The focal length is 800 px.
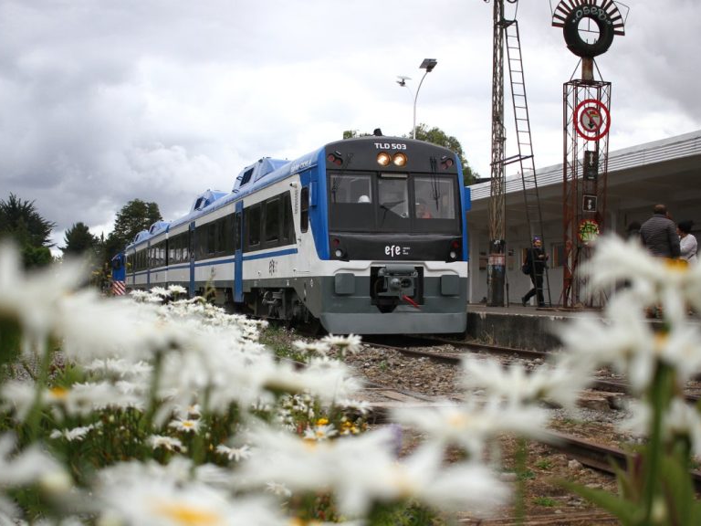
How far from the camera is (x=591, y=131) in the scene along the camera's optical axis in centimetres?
1721

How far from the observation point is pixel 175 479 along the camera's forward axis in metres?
0.99

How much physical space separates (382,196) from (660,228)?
13.5ft

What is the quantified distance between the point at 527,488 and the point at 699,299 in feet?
12.6

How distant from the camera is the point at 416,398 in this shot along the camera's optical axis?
695 cm

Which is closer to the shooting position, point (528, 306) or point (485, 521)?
point (485, 521)

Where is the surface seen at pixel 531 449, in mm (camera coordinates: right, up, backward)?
(1211, -1248, -5371)

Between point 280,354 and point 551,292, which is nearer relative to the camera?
point 280,354

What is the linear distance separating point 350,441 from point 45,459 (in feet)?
1.13

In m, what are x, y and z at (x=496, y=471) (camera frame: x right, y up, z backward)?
(0.75, -1.07, -4.13)

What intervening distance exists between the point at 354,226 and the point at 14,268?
38.2 ft

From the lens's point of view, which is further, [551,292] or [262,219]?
[551,292]

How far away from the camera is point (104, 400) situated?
5.42ft

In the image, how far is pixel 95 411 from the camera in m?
2.30

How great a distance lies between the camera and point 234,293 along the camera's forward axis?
665 inches

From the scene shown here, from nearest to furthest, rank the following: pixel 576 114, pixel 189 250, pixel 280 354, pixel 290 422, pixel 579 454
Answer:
pixel 290 422, pixel 579 454, pixel 280 354, pixel 576 114, pixel 189 250

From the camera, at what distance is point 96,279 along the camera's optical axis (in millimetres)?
14661

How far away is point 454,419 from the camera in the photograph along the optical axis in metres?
0.98

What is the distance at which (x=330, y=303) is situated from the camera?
12.1 m

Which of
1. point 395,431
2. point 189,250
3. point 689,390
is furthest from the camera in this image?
point 189,250

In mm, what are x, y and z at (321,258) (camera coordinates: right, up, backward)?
(-439, 63, -12191)

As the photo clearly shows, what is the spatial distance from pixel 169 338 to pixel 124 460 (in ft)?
4.08

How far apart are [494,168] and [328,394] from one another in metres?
19.3
